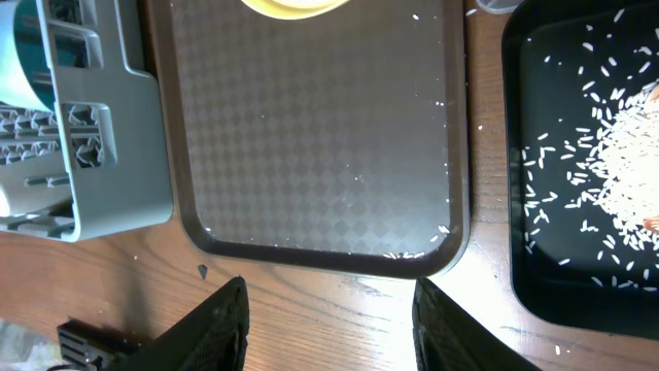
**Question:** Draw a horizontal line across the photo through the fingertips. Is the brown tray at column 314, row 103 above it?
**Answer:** Yep.

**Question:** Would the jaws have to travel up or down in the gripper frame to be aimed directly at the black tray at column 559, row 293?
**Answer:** Down.

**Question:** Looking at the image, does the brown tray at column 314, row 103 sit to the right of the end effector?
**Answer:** Nope.

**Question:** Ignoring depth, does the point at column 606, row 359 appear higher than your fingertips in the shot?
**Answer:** Nope.

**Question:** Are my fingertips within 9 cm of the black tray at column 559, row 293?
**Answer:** Nope.

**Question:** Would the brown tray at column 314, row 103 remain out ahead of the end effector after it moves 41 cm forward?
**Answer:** Nope.

